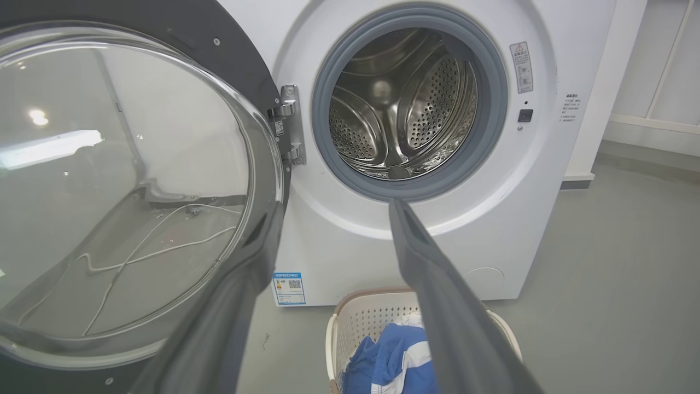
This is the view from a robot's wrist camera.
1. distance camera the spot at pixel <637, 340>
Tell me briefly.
It's about 55.8 centimeters away.
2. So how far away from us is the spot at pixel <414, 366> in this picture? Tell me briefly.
Maybe 44.8 centimeters.
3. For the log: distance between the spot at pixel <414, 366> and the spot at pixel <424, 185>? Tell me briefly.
That's roughly 32.5 centimeters.
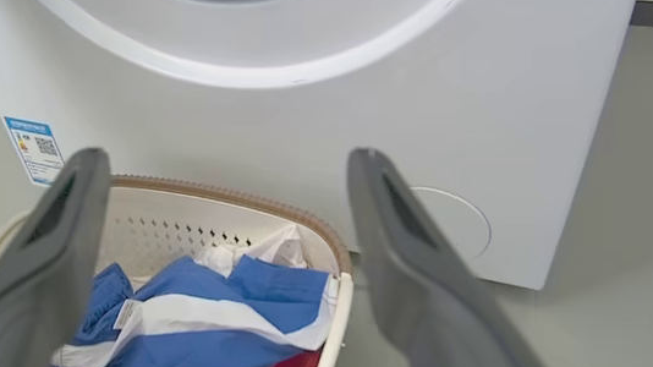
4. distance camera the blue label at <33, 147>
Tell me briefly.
It's about 69.6 centimeters away.
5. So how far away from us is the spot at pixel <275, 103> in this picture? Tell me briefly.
Maybe 55.1 centimeters.
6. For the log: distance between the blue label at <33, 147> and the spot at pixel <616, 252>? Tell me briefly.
That's roughly 66.6 centimeters.
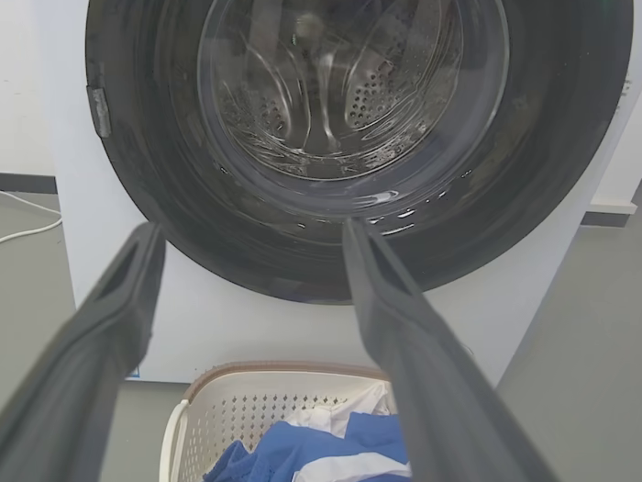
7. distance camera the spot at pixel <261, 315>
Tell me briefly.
It's about 59.2 centimeters away.
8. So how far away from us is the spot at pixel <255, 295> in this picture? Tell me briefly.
Maybe 57.1 centimeters.
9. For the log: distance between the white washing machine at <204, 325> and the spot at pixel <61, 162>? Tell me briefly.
That's roughly 27.2 centimeters.
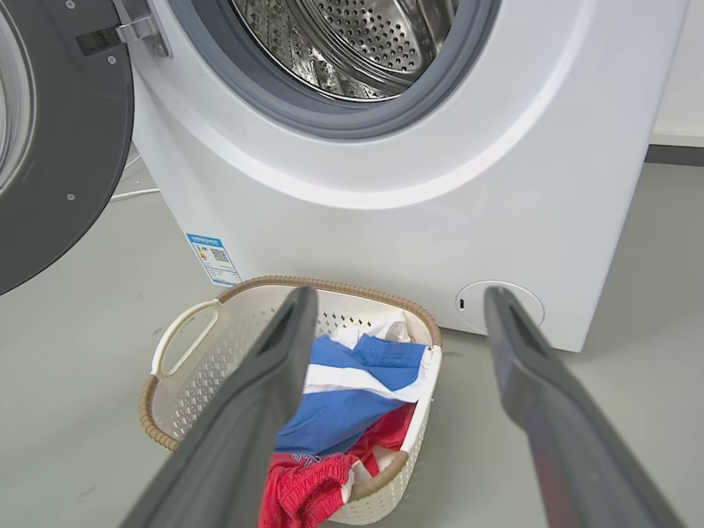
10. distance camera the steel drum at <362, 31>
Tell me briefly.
It's about 75.3 centimeters away.
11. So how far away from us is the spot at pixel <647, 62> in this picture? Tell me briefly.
Maybe 30.1 centimeters.
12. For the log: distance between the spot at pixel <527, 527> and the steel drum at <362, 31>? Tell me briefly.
That's roughly 78.1 centimeters.
